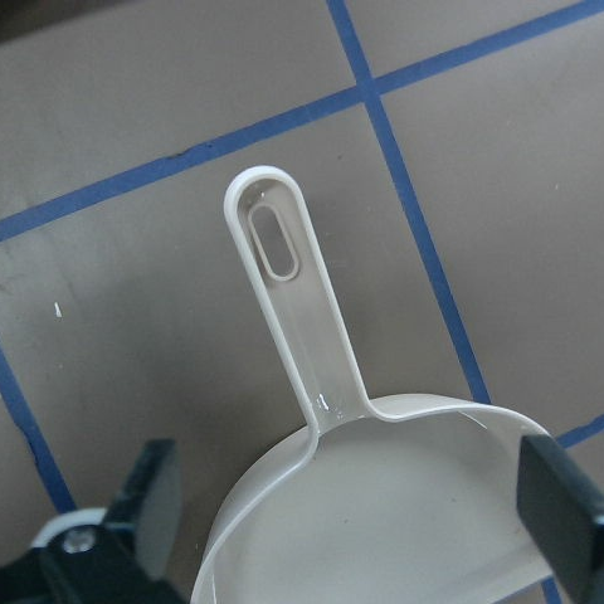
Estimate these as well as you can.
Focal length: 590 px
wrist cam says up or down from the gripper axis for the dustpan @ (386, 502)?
down

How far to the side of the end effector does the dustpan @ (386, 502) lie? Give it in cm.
3.2 to the right

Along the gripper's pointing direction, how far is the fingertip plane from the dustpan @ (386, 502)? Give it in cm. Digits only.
16.2

